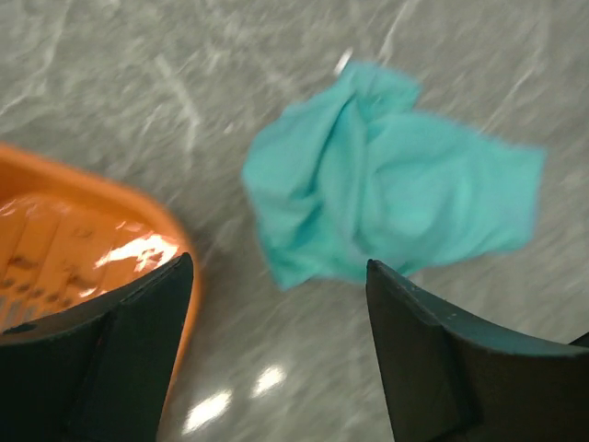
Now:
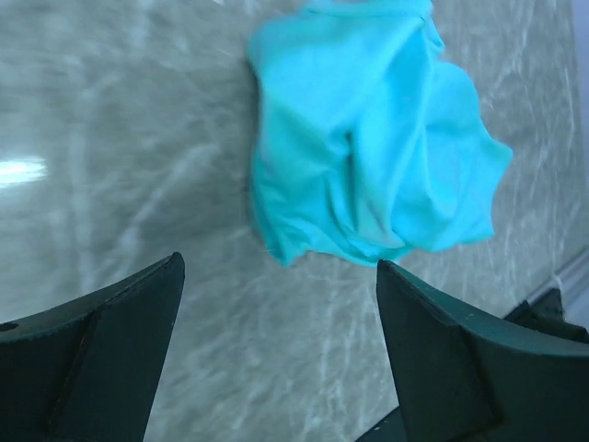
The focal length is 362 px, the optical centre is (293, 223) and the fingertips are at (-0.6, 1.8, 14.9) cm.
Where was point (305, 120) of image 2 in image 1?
[270, 190]
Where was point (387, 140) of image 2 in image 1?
[339, 188]
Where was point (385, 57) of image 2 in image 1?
[317, 134]
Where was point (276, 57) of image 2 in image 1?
[250, 157]
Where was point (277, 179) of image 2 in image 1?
[271, 231]
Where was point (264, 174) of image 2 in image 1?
[263, 230]
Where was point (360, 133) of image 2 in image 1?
[322, 188]
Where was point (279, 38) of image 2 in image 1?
[257, 143]
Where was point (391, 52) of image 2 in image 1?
[322, 129]
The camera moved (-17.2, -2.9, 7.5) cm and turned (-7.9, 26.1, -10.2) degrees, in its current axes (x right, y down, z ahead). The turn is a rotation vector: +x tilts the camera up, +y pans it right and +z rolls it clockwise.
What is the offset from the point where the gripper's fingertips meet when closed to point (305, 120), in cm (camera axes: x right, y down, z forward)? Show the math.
Match in image 1: (270, 190)
Lens distortion: small
Without the rotation = (270, 190) rotated by (7.9, -26.1, 10.2) degrees = (97, 109)
Parallax in x = 97 - 305 = -208 px
Pixels from centre = 97 - 293 = -196 px
Depth = (focal length · move right - pixels from centre · move ahead) / parallax = (362 · (-17.2) - (-196) · 7.5) / (-208) = (-6226.4 - (-1470)) / (-208) = -4756.4 / (-208) = 22.9 cm
Right of the camera = (x - centre x) · depth / focal length = (305 - 293) · 22.9 / 362 = 0.8 cm
Down from the camera = (y - centre y) · depth / focal length = (120 - 223) · 22.9 / 362 = -6.5 cm
From the fingertips = (right, down, depth) - fingertips = (0.8, -6.5, 22.9) - (-0.6, 1.8, 14.9) = (1.4, -8.3, 8.0) cm
Between the fingers? no
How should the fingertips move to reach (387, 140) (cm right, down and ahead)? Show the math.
Match in image 1: (339, 188)
Lens distortion: small
Without the rotation = (339, 188) rotated by (7.9, -26.1, 10.2) degrees = (180, 127)
Parallax in x = 180 - 387 = -207 px
Pixels from centre = 180 - 293 = -113 px
Depth = (focal length · move right - pixels from centre · move ahead) / parallax = (362 · (-17.2) - (-113) · 7.5) / (-207) = (-6226.4 - (-847.5)) / (-207) = -5378.9 / (-207) = 26.0 cm
Right of the camera = (x - centre x) · depth / focal length = (387 - 293) · 26.0 / 362 = 6.8 cm
Down from the camera = (y - centre y) · depth / focal length = (140 - 223) · 26.0 / 362 = -6.0 cm
From the fingertips = (right, down, depth) - fingertips = (6.8, -6.0, 26.0) - (-0.6, 1.8, 14.9) = (7.4, -7.8, 11.1) cm
Between the fingers? no
